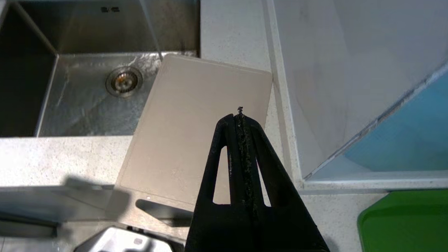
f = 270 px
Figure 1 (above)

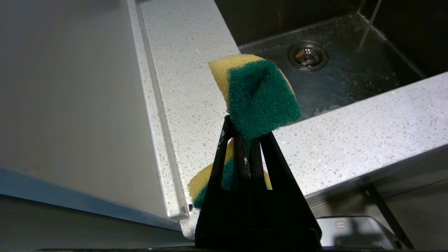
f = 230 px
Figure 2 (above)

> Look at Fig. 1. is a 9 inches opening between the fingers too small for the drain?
no
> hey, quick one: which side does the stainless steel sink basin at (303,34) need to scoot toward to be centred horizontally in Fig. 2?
left
